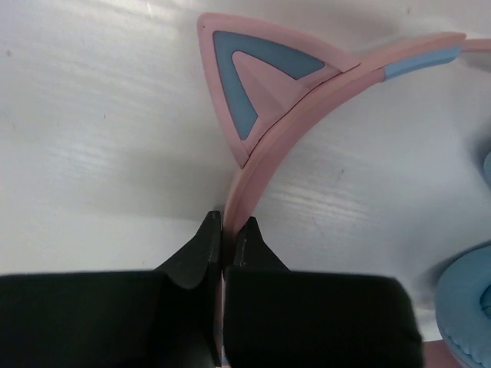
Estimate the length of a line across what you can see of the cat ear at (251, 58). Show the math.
Physical size ≈ 4.4 cm
Opposite edges: (211, 13), (293, 106)
Apparent size = √((293 − 211)² + (106 − 13)²) = 124 px
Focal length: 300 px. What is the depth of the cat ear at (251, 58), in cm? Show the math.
Depth = focal length × physical size / apparent size = 300 × 4.4 / 124 = 10.6 cm
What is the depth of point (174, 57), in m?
0.120
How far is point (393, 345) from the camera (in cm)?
2.9
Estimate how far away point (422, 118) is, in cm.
14.0
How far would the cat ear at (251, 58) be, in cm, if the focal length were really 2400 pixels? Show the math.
Depth = focal length × physical size / apparent size = 2400 × 4.4 / 124 = 85.2 cm
